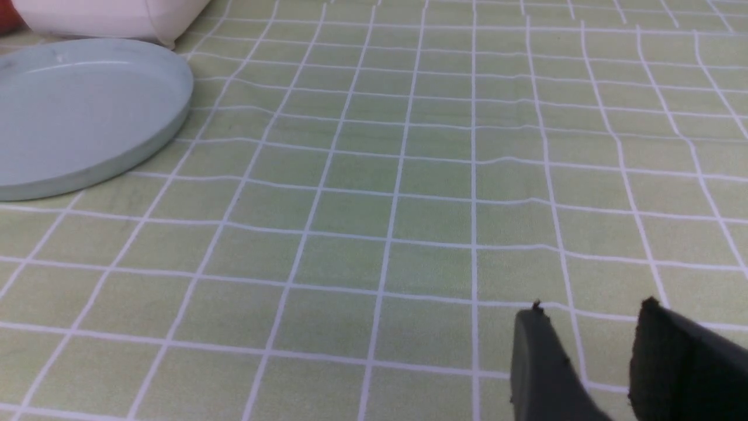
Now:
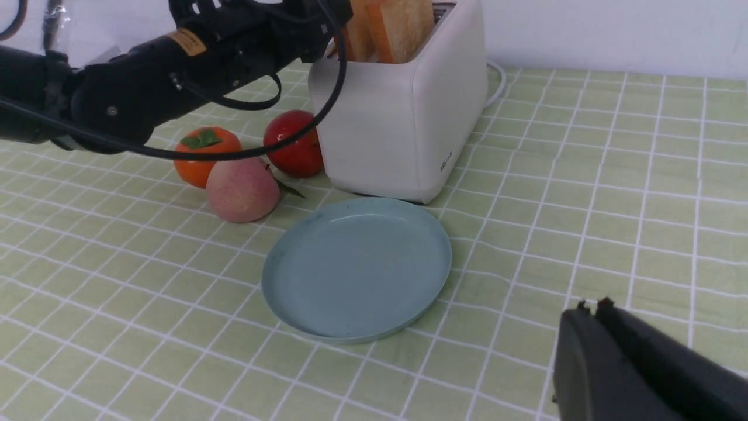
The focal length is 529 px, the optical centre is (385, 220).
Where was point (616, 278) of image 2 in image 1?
[394, 99]
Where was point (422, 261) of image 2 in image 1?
[157, 101]
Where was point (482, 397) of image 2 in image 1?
[231, 226]
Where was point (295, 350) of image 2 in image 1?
out of view
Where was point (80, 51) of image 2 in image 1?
out of view
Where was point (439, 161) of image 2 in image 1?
out of view
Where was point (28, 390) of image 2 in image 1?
out of view
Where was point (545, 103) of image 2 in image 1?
out of view
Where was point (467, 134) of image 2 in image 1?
out of view
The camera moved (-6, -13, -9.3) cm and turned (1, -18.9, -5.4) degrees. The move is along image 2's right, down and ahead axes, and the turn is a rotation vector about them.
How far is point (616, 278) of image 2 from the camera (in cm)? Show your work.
Match in image 1: (394, 99)
Lens distortion: small
With the camera's turn undone = (394, 99) rotated by (-1, 18.9, 5.4) degrees = (588, 111)
Parallax in y = 111 - 278 = -167 px
Pixels from centre = 111 - 220 = -109 px
Depth = (focal length × move down - pixels from centre × move ahead) / parallax = (529 × (-13) - (-109) × (-9.3)) / (-167) = (-6877 - 1013.7) / (-167) = -7890.7 / (-167) = 47.2 cm
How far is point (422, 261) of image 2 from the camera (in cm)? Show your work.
Match in image 1: (157, 101)
Lens distortion: small
With the camera's turn undone = (157, 101) rotated by (-1, 18.9, 5.4) degrees = (355, 108)
Parallax in y = 108 - 261 = -153 px
Pixels from centre = 108 - 220 = -112 px
Depth = (focal length × move down - pixels from centre × move ahead) / parallax = (529 × (-13) - (-112) × (-9.3)) / (-153) = (-6877 - 1041.6) / (-153) = -7918.6 / (-153) = 51.8 cm
